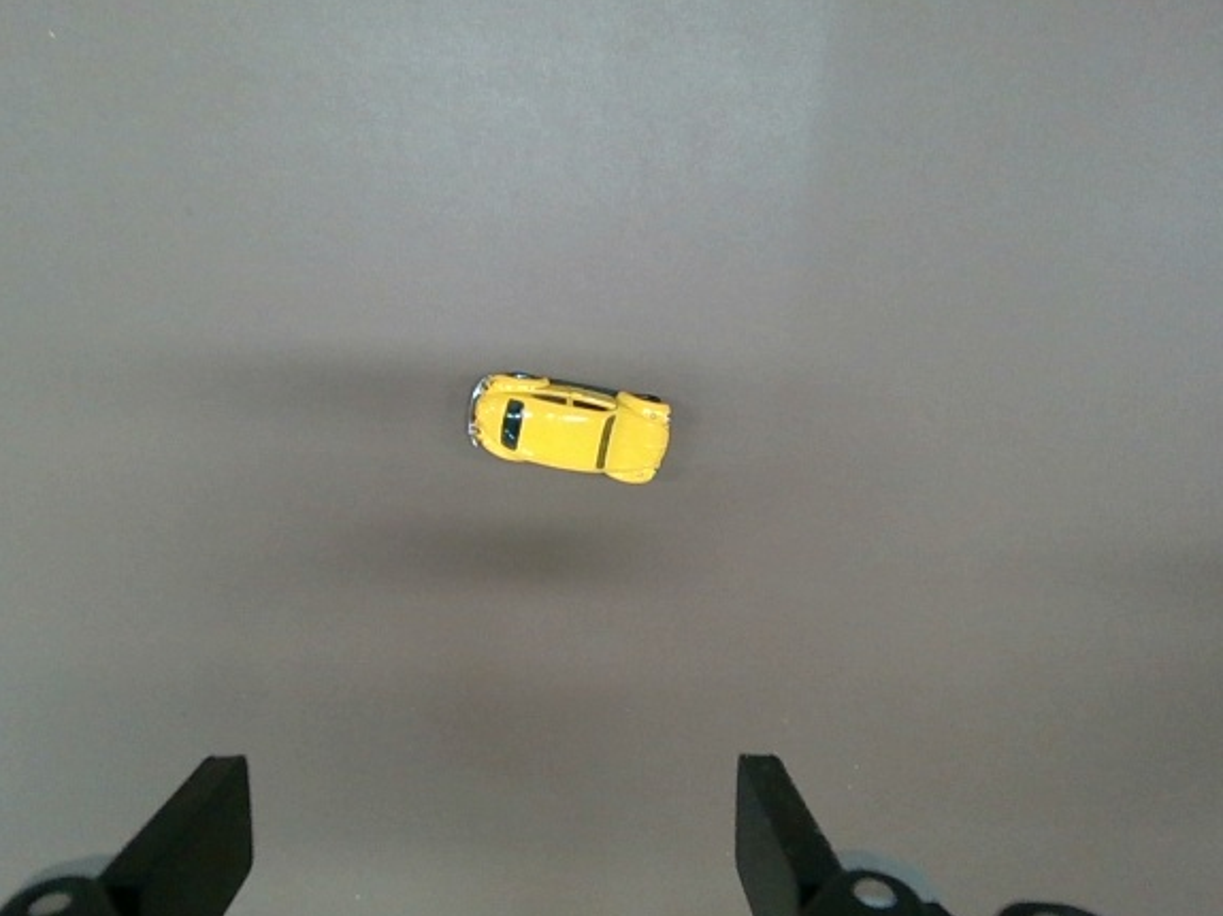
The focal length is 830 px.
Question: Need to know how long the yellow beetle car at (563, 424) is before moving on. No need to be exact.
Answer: About 11 cm.

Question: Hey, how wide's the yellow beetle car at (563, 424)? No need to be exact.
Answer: About 5 cm.

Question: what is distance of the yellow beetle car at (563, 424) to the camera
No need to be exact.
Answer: About 43 cm.

